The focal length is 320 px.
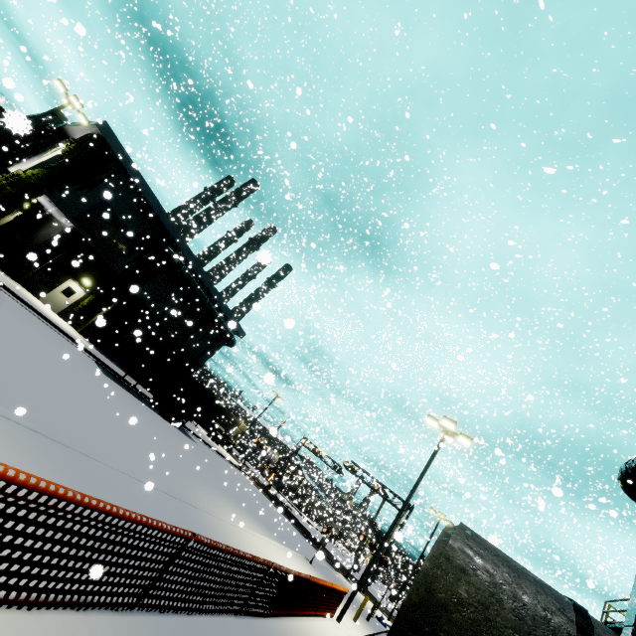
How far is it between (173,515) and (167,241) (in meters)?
23.7

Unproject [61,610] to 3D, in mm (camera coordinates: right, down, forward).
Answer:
(-2827, 3221, 3500)

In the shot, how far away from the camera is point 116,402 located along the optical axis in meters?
16.0

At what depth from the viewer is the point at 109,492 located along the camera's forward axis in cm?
674

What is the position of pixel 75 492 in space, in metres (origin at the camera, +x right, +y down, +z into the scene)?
(-2.48, 1.78, 3.24)

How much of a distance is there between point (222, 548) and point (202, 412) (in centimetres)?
2343

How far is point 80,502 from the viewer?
129 inches

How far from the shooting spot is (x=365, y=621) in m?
18.2

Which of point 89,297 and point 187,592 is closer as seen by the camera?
point 187,592

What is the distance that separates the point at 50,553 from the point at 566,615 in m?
5.04

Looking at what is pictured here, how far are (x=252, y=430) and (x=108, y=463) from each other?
76968mm

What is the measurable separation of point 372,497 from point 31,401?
1046 cm

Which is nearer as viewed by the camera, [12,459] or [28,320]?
[12,459]

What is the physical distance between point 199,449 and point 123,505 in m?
20.8

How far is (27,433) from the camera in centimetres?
607

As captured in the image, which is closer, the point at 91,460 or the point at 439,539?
the point at 439,539

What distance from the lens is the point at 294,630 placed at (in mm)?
8516

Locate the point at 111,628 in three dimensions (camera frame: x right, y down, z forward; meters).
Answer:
(-2.50, 3.76, 3.85)

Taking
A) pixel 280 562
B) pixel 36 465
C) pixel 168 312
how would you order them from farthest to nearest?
1. pixel 168 312
2. pixel 280 562
3. pixel 36 465

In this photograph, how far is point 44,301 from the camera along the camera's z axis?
73.4 ft

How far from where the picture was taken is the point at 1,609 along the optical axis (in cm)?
302

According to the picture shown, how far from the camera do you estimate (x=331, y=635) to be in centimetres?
1080

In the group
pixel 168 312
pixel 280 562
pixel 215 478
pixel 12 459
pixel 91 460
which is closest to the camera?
pixel 12 459
